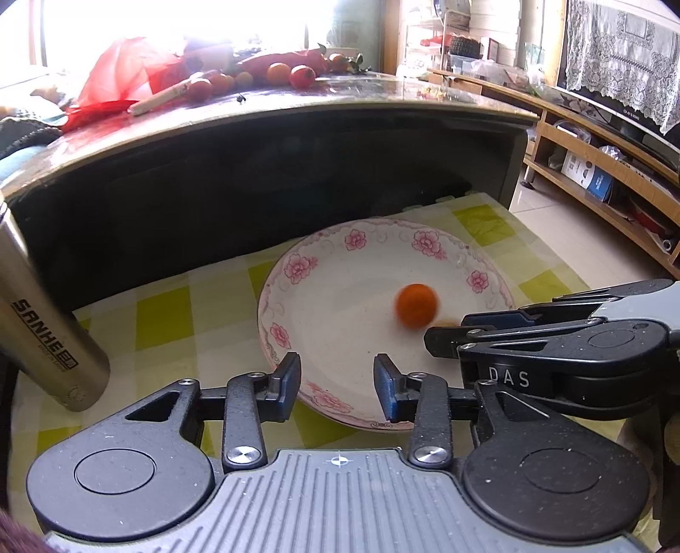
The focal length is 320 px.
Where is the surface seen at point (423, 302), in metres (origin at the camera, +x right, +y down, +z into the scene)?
(0.059, 0.010, 0.214)

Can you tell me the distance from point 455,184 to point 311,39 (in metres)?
2.52

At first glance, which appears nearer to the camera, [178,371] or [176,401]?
[176,401]

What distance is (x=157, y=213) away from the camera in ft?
0.74

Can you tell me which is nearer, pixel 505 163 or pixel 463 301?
pixel 463 301

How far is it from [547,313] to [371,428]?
119 millimetres

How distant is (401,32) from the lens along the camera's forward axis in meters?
1.75

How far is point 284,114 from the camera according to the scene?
210 millimetres

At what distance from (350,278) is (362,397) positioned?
104 mm

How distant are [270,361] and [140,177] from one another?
168 mm

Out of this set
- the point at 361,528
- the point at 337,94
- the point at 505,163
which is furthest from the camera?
the point at 505,163

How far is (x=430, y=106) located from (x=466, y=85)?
144.5 cm

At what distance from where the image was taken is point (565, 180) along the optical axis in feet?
3.14

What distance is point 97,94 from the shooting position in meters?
0.34

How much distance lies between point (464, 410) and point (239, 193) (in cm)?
23.0

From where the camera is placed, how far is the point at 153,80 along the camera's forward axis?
13.51 inches

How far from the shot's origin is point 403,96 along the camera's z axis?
0.26 metres

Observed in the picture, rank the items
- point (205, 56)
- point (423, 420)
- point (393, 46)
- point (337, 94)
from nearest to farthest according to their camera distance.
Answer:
point (423, 420), point (337, 94), point (205, 56), point (393, 46)

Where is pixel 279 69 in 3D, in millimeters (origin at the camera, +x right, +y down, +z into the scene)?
(-73, -272, 324)

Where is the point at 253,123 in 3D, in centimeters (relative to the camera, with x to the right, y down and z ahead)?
(-6.3, -12.1, 20.6)

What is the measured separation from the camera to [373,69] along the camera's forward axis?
7.518ft

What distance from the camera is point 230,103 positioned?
0.773ft

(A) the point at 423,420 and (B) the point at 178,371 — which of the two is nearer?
(A) the point at 423,420
